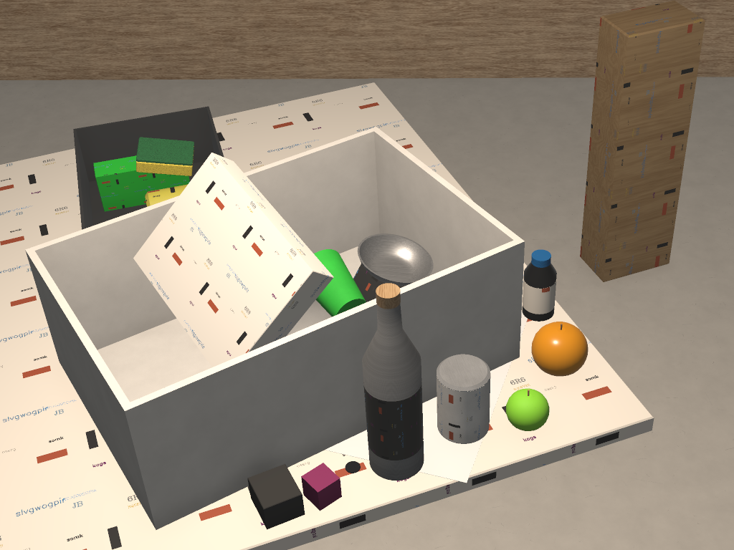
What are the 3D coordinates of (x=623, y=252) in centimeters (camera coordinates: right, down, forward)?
(69.2, -6.1, 290.5)

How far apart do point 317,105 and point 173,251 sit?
84.8 centimetres

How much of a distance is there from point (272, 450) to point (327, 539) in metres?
0.900

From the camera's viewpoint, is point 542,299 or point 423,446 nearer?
point 423,446

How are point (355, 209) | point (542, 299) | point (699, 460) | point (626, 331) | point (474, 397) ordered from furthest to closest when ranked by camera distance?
point (626, 331) → point (699, 460) → point (355, 209) → point (542, 299) → point (474, 397)

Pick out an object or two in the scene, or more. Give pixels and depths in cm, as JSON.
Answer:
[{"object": "bottle", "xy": [393, 393], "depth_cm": 137.1}]

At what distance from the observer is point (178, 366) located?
1.675 metres

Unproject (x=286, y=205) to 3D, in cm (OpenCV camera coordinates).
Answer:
(-13.2, -11.3, 177.0)

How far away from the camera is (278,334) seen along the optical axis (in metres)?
1.466

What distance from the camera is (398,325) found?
1337 mm

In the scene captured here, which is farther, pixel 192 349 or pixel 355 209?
pixel 355 209

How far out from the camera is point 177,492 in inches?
55.51

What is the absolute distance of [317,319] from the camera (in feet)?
5.480

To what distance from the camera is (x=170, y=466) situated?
4.526 feet

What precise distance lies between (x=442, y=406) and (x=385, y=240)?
29.6cm

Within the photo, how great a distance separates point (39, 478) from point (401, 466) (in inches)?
19.99

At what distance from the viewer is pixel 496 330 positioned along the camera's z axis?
1591 millimetres

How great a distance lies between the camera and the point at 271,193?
1741 millimetres
